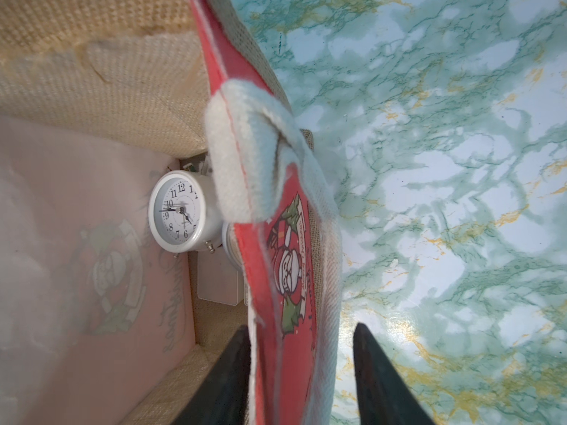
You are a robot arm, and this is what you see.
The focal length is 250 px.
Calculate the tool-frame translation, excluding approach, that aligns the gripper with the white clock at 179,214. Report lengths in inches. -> You'd move 4.8 in to the left and 1.7 in down.
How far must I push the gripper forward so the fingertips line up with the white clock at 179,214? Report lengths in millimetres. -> Approximately 164 mm.
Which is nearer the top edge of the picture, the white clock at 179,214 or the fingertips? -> The white clock at 179,214 is nearer the top of the picture than the fingertips.
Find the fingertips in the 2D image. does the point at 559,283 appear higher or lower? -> The point at 559,283 is higher in the 2D image.
